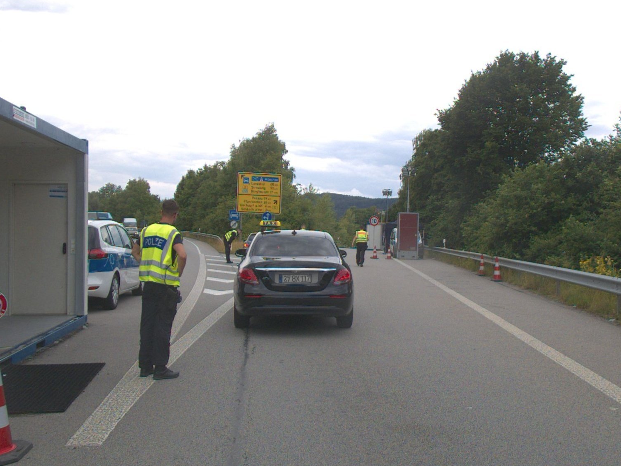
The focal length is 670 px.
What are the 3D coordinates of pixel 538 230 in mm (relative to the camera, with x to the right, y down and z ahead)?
(7717, -93, 22343)

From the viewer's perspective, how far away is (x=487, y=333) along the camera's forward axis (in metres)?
9.93

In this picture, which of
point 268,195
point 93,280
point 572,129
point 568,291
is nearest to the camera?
point 93,280

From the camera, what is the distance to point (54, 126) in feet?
29.0

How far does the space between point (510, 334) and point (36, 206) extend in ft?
24.9

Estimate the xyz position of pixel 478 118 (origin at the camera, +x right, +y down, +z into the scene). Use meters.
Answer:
(10.06, -6.52, 39.48)

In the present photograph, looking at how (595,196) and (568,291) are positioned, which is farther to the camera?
(595,196)

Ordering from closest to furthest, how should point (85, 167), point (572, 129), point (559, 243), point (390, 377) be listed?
point (390, 377) < point (85, 167) < point (559, 243) < point (572, 129)

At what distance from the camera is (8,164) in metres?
10.6

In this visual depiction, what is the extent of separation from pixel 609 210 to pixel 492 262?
557 cm

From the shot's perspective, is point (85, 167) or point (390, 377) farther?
point (85, 167)

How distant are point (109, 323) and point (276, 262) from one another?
3.44 metres

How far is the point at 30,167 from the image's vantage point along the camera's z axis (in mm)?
10677

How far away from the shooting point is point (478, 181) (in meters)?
45.0

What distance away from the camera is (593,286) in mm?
13613

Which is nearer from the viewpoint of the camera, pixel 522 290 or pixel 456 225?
pixel 522 290

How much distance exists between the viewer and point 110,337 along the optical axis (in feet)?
31.4

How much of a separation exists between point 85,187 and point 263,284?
10.9 ft

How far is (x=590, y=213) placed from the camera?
841 inches

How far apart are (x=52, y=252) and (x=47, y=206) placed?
708 mm

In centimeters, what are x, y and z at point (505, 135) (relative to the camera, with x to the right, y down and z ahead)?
(1149, -547, 3894)

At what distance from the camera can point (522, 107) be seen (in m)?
38.4

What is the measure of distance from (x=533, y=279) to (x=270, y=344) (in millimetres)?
12384
